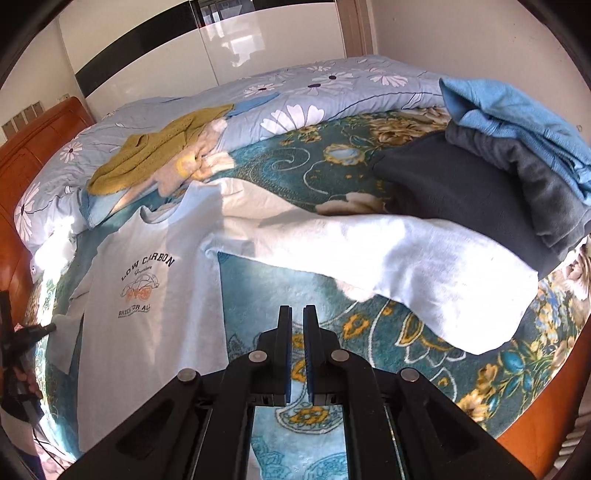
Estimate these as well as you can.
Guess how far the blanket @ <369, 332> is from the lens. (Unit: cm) About 19.7 centimeters.
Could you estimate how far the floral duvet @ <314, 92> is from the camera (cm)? That's 47.4 centimeters.
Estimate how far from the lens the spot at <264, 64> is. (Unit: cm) The spot at <264, 64> sits about 124.6 centimeters away.
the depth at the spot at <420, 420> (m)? I'd estimate 0.044 meters.
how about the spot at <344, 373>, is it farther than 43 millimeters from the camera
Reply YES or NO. YES
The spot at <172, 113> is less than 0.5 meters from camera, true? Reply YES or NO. NO
